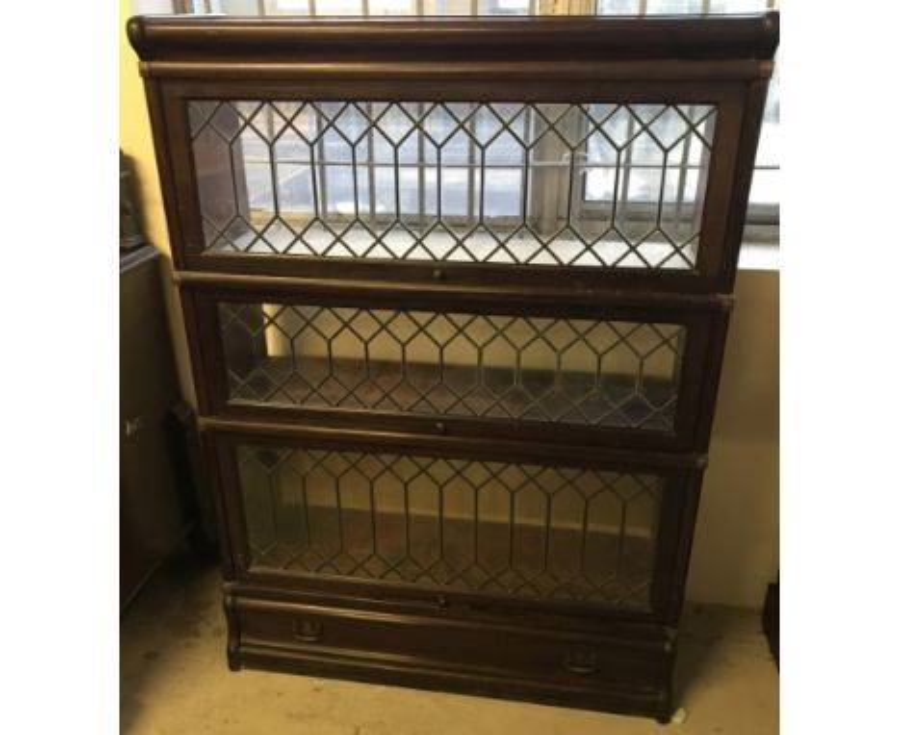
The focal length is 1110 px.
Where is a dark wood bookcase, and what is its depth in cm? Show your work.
Position in the image: (459, 331)
Edges: (441, 20), (476, 689)
Size in pixels = √((476 − 441)² + (689 − 20)²) = 670 px
Actual size ≈ 108.0 cm
Distance = focal length × actual size ÷ size in pixels = 1110 × 108.0 ÷ 670 = 178.9 cm
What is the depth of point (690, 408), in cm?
174.0
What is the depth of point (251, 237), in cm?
178.3
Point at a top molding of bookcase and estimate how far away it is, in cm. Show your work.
Position in the image: (457, 47)
Edges: (133, 41), (774, 47)
Size in pixels = √((774 − 133)² + (47 − 41)²) = 641 px
Actual size ≈ 90.4 cm
Distance = focal length × actual size ÷ size in pixels = 1110 × 90.4 ÷ 641 = 156.5 cm
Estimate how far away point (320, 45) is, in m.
1.596
